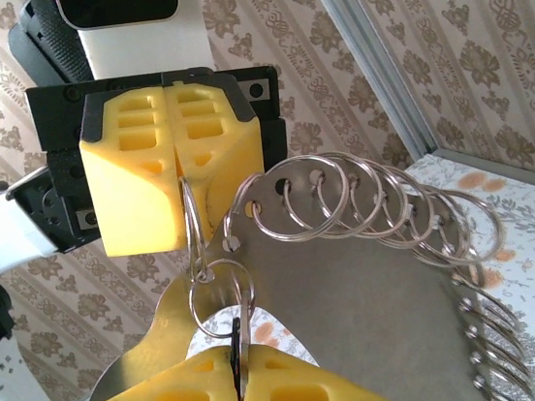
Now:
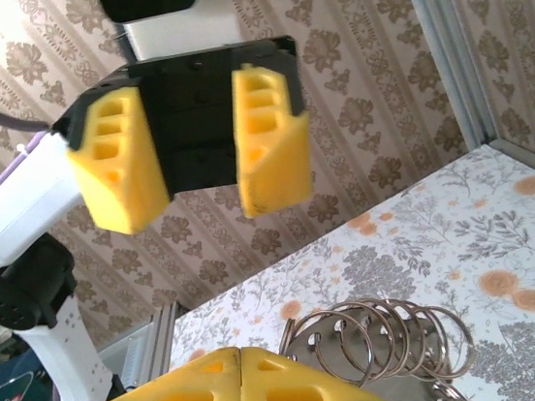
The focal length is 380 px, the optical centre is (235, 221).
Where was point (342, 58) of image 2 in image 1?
[285, 87]
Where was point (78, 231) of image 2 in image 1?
[40, 278]
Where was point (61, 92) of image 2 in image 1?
[18, 137]
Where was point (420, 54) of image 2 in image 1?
[355, 79]
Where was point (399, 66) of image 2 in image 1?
[339, 90]
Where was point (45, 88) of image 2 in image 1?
[1, 134]
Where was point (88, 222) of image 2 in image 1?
[51, 268]
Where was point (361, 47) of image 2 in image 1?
[302, 76]
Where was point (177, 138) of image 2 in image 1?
moved
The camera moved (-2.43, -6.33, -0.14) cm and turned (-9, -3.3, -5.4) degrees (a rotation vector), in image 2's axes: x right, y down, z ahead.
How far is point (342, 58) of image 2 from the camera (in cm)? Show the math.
In image 1: (285, 87)
Lens distortion: small
With the camera's turn undone = (285, 87) rotated by (9, 3.3, 5.4) degrees = (328, 21)
Shift in y = 21 - 58 = -37 px
Pixels from centre = 21 - 221 = -200 px
Depth = (focal length * move down - pixels from centre * move ahead) / shift = (380 * (-6.33) - (-200) * (-0.14)) / (-37) = (-2405.4 - 28) / (-37) = -2433.4 / (-37) = 65.8 cm
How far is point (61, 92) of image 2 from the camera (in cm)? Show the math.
In image 1: (18, 137)
Lens distortion: small
With the camera's turn undone = (18, 137) rotated by (9, 3.3, 5.4) degrees = (48, 55)
Shift in y = 55 - 92 = -37 px
Pixels from centre = 55 - 221 = -166 px
Depth = (focal length * move down - pixels from centre * move ahead) / shift = (380 * (-6.33) - (-166) * (-0.14)) / (-37) = (-2405.4 - 23.24) / (-37) = -2428.64 / (-37) = 65.6 cm
